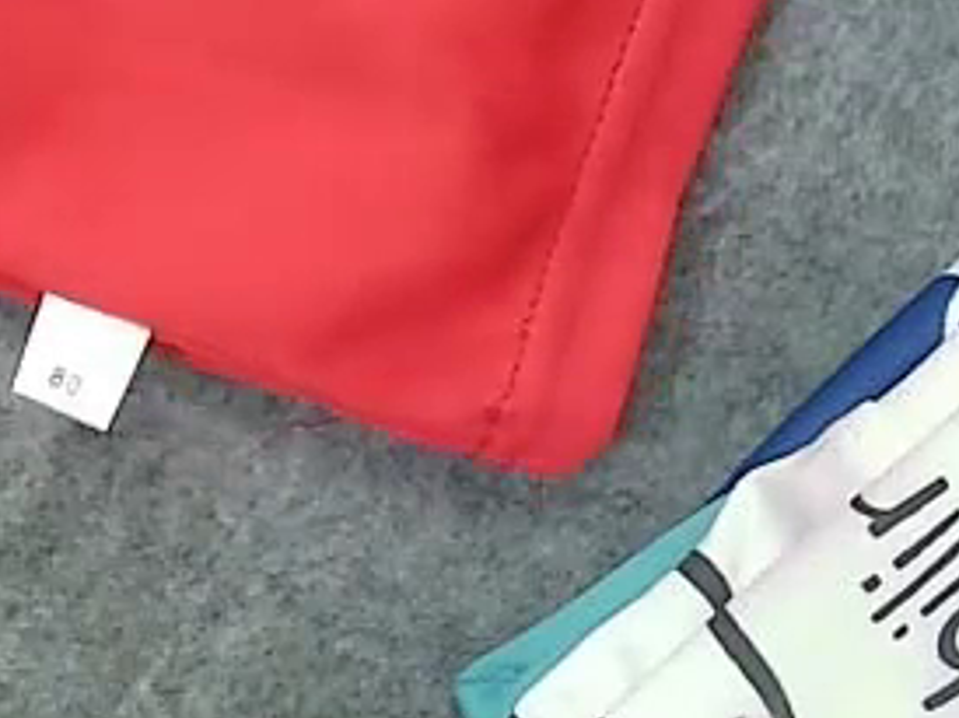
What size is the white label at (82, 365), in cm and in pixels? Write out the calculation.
Physical size ≈ 1.5 cm
Endpoints: (24, 344), (126, 381)
Apparent size = sqrt((126 - 24)^2 + (381 - 344)^2) = 109 px
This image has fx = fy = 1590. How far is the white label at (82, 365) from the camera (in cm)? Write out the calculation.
Distance = focal length * physical size / apparent size = 1590 * 1.5 / 109 = 21.9 cm
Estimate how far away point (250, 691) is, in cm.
26.5
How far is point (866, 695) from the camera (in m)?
0.235
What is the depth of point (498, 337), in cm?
22.9
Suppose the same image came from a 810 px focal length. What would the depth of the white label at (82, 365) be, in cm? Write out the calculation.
Distance = focal length * physical size / apparent size = 810 * 1.5 / 109 = 11.1 cm
